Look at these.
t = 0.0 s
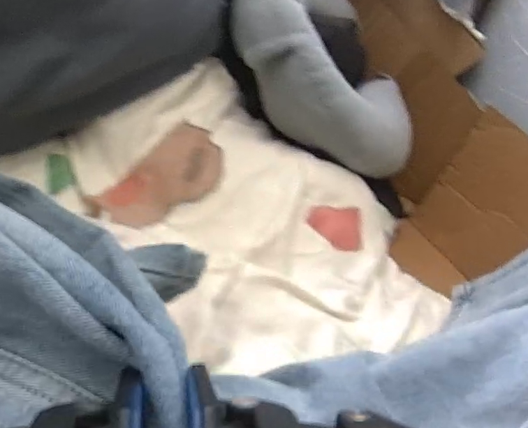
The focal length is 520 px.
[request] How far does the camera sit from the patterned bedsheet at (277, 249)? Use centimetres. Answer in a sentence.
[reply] It's 45.2 centimeters away.
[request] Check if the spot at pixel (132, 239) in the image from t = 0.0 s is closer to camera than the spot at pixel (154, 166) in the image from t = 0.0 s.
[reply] Yes.
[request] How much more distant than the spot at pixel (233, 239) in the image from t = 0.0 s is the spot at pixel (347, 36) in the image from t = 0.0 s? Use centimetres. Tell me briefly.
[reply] Just about 18.7 centimeters.
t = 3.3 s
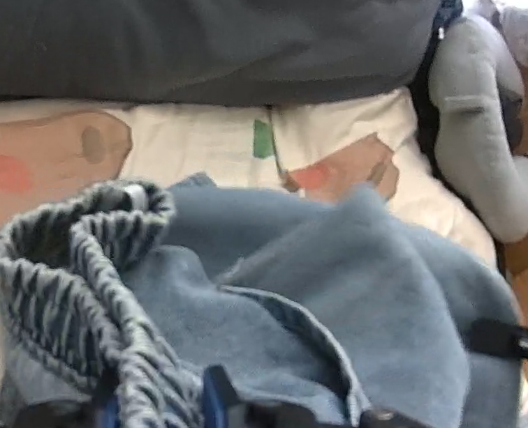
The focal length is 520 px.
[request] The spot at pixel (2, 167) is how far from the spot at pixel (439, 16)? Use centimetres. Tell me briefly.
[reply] About 55.7 centimeters, straight-line.
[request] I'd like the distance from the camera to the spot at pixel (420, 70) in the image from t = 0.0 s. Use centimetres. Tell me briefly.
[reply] Looks like 68.4 centimeters.
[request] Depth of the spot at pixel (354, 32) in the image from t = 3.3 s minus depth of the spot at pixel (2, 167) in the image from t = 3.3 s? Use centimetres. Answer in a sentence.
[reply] The spot at pixel (354, 32) in the image from t = 3.3 s sits 17.5 centimeters further back.
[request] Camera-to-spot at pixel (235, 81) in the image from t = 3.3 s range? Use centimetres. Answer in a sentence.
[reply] It's 46.0 centimeters away.
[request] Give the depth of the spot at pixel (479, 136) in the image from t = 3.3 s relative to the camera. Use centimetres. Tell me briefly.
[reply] About 54.3 centimeters.
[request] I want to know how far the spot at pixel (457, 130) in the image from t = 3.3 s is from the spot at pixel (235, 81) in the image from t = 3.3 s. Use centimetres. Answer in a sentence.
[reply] I get 26.9 centimeters.
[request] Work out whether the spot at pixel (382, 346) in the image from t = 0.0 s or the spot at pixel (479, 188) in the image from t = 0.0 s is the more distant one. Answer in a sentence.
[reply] The spot at pixel (479, 188) in the image from t = 0.0 s is the farther one.
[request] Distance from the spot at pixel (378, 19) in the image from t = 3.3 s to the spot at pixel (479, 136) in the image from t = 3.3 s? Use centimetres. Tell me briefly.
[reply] About 17.6 centimeters, straight-line.
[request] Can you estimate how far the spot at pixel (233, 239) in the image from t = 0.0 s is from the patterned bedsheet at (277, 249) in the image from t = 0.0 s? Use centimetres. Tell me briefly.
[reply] Roughly 4.1 centimeters in a straight line.
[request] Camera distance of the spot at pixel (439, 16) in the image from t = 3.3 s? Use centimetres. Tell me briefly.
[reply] Close to 60.8 centimeters.
